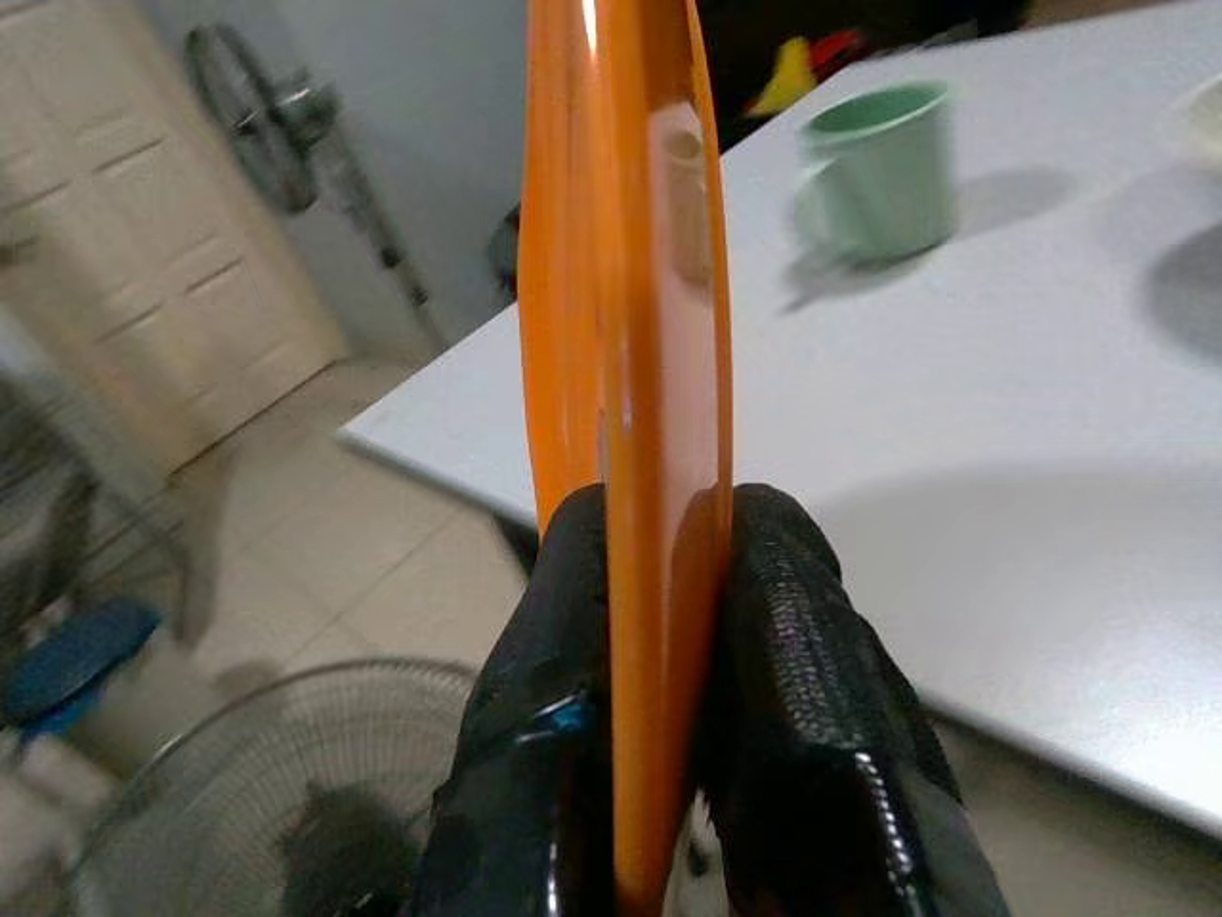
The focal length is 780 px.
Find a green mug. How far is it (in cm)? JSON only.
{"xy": [879, 167], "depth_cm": 41.1}
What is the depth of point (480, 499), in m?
0.402
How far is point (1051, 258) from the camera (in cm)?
39.3
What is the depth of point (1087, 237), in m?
0.396
